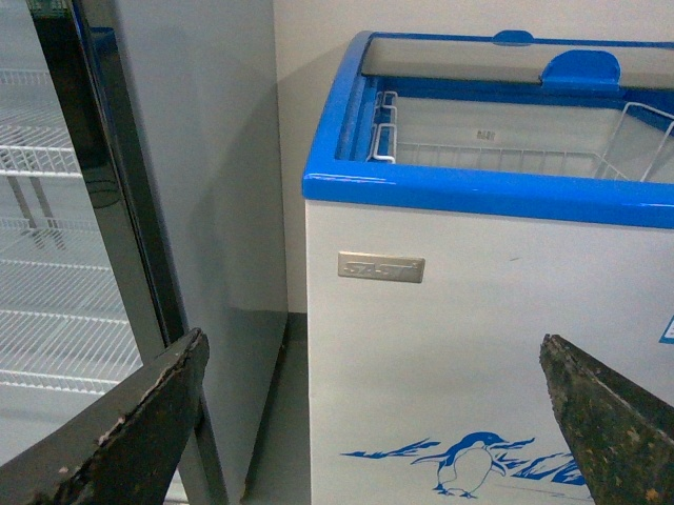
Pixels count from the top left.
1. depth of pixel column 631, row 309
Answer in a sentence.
The depth of pixel column 631, row 309 is 343 mm.
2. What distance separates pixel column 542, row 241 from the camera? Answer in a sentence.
The depth of pixel column 542, row 241 is 318 mm.
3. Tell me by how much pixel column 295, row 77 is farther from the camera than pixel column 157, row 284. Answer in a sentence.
Pixel column 295, row 77 is more remote from the camera than pixel column 157, row 284 by 378 mm.
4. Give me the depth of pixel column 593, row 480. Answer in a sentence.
From where the picture was taken, pixel column 593, row 480 is about 83 mm away.
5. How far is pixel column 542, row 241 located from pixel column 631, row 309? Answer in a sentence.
The estimated distance from pixel column 631, row 309 to pixel column 542, row 241 is 105 mm.
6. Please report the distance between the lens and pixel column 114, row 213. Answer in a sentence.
Pixel column 114, row 213 is at a depth of 354 mm.
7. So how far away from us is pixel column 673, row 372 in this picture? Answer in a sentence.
The estimated depth of pixel column 673, row 372 from the camera is 374 mm.
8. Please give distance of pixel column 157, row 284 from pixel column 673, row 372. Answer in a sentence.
In the real scene, pixel column 157, row 284 and pixel column 673, row 372 are separated by 486 mm, point to point.
